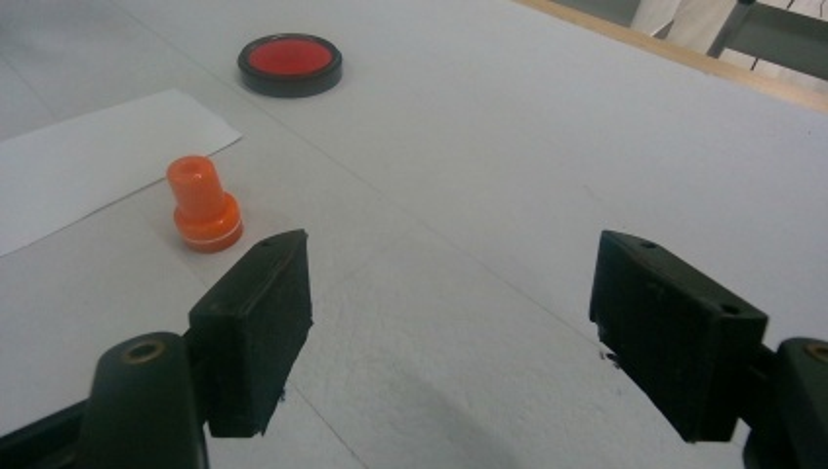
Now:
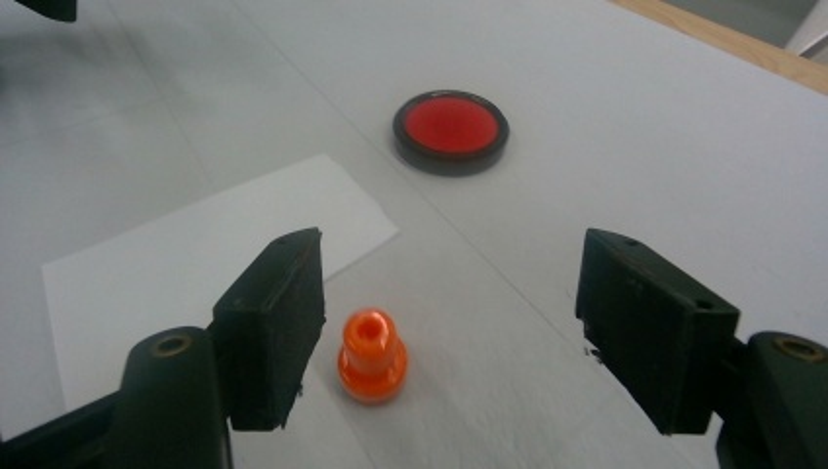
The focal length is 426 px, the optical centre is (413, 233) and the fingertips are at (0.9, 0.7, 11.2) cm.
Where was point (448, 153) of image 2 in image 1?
[287, 75]
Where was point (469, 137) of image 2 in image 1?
[306, 63]
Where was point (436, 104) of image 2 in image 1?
[277, 44]
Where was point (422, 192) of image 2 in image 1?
[266, 110]
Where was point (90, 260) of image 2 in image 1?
out of view
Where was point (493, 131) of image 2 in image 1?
[327, 58]
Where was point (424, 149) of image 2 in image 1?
[266, 75]
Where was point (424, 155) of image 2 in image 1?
[266, 79]
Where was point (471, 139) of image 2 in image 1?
[308, 64]
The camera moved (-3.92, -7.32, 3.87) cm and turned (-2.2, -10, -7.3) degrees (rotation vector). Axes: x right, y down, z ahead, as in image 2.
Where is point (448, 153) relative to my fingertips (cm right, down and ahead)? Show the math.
In image 1: (287, 75)
Lens distortion: small
With the camera's turn undone = (287, 75) rotated by (2.2, 10, 7.3) degrees = (385, 52)
Parallax in y = 52 - 153 = -101 px
Pixels from centre = 52 - 233 = -181 px
Depth = (focal length * move down - pixels from centre * move ahead) / parallax = (426 * (-7.32) - (-181) * 3.87) / (-101) = (-3118.32 - (-700.47)) / (-101) = -2417.85 / (-101) = 23.9 cm
Right of the camera = (x - centre x) * depth / focal length = (448 - 413) * 23.9 / 426 = 2.0 cm
Down from the camera = (y - centre y) * depth / focal length = (153 - 233) * 23.9 / 426 = -4.5 cm
From the fingertips = (right, down, depth) - fingertips = (2.0, -4.5, 23.9) - (0.9, 0.7, 11.2) = (1.1, -5.2, 12.7) cm
Between the fingers? no
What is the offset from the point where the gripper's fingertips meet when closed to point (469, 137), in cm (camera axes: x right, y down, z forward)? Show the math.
In image 1: (306, 63)
Lens distortion: small
With the camera's turn undone = (306, 63) rotated by (2.2, 10, 7.3) degrees = (404, 41)
Parallax in y = 41 - 137 = -96 px
Pixels from centre = 41 - 233 = -192 px
Depth = (focal length * move down - pixels from centre * move ahead) / parallax = (426 * (-7.32) - (-192) * 3.87) / (-96) = (-3118.32 - (-743.04)) / (-96) = -2375.28 / (-96) = 24.7 cm
Right of the camera = (x - centre x) * depth / focal length = (469 - 413) * 24.7 / 426 = 3.2 cm
Down from the camera = (y - centre y) * depth / focal length = (137 - 233) * 24.7 / 426 = -5.6 cm
From the fingertips = (right, down, depth) - fingertips = (3.2, -5.6, 24.7) - (0.9, 0.7, 11.2) = (2.3, -6.3, 13.5) cm
Between the fingers? no
